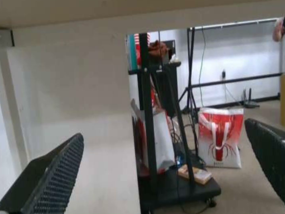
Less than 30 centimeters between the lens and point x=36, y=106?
no
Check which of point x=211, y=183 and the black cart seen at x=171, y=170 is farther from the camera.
black cart seen at x=171, y=170
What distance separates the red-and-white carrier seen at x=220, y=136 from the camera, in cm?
130.5
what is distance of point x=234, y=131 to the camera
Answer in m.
1.283
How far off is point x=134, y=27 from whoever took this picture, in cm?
68.5
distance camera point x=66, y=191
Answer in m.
0.095
